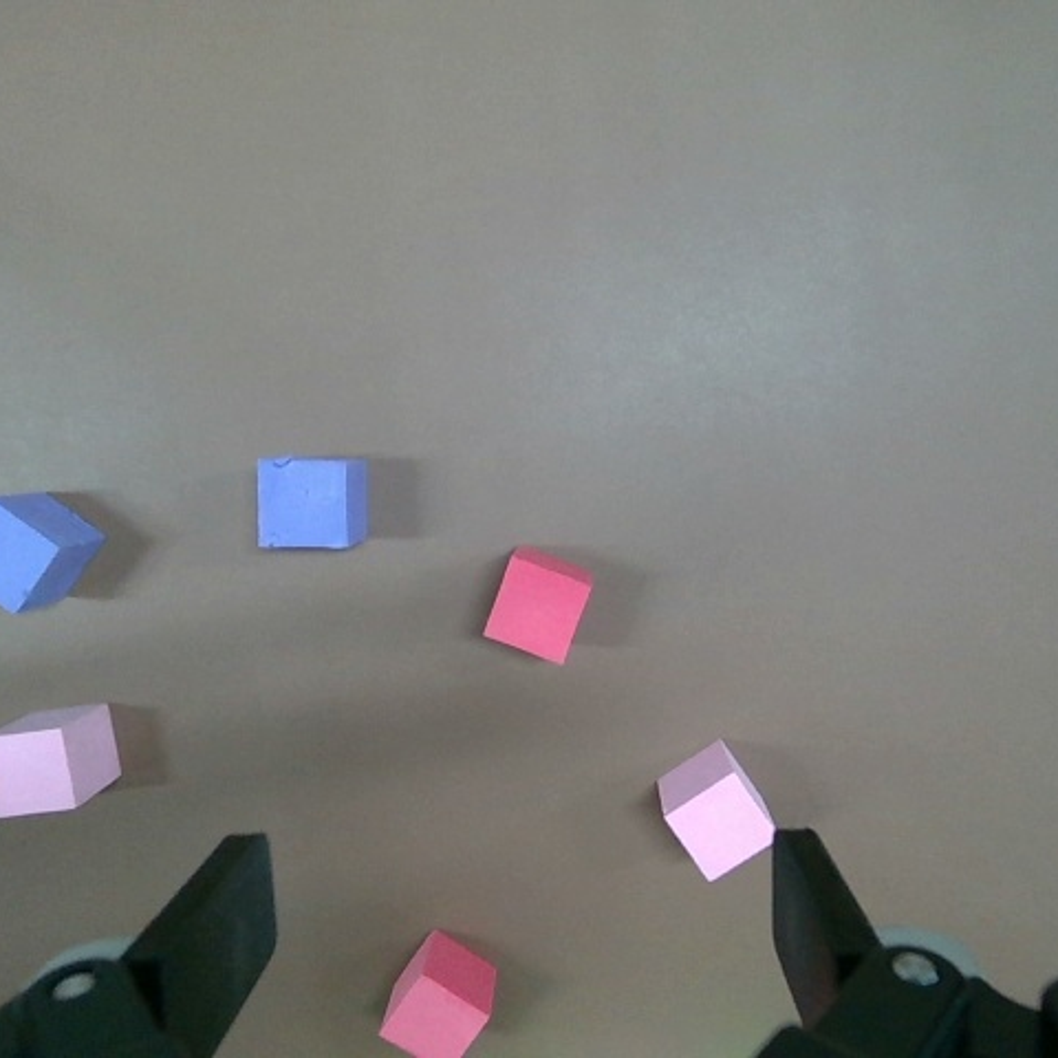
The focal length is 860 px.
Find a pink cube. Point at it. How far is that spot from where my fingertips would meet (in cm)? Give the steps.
Where the fingertips would meet: at (524, 843), depth: about 16.4 cm
Pink cube: at (715, 810), depth: about 58.9 cm
Ahead = object depth - fingertip depth = 58.9 - 16.4 = 42.5 cm
Right of the fingertips: about 10.4 cm
Down from the fingertips: about 13.2 cm
Distance = sqrt(ahead^2 + right^2 + down^2) = sqrt(42.5^2 + 10.4^2 + 13.2^2) = 45.7 cm
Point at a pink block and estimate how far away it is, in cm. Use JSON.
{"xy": [49, 761], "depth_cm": 59.3}
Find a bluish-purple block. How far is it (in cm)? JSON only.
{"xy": [25, 549], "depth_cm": 57.9}
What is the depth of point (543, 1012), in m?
0.681
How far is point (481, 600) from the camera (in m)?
0.643
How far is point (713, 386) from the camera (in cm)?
62.3
